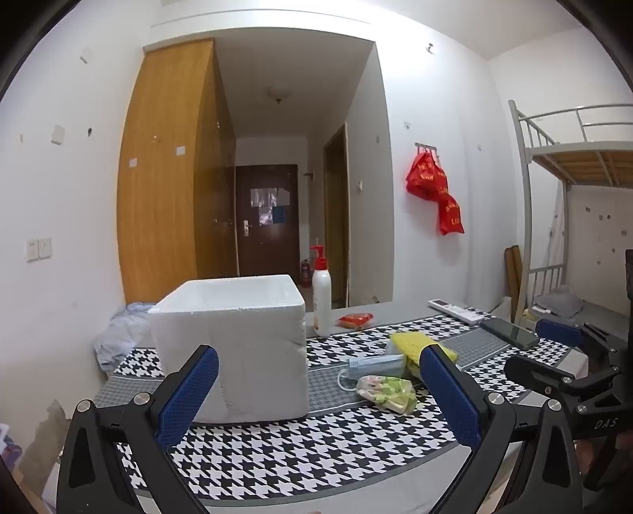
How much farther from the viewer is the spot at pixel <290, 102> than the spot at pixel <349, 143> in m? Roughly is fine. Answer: 0.3 m
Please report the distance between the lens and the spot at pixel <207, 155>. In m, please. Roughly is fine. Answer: 1.6 m
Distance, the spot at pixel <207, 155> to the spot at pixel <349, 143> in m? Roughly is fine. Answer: 1.3 m
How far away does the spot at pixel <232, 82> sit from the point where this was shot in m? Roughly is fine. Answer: 1.8 m
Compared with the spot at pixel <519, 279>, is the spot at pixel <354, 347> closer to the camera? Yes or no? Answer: yes
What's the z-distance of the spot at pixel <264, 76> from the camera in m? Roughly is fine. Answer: 1.8 m
